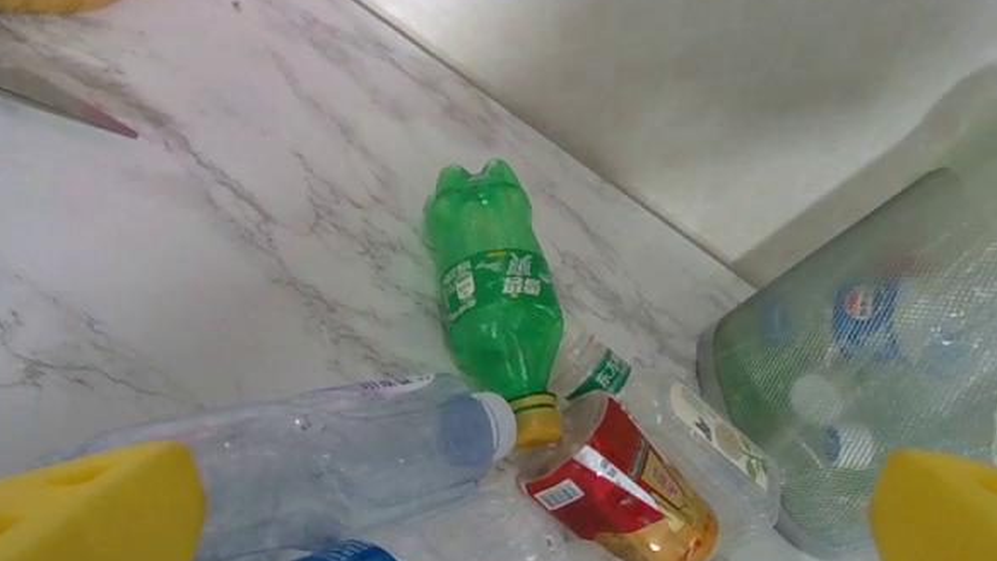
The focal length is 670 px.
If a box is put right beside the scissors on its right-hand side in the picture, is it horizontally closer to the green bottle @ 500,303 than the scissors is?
Yes
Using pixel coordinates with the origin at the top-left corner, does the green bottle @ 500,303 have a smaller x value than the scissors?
No
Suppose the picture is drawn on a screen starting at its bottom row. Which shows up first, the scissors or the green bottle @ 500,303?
The green bottle
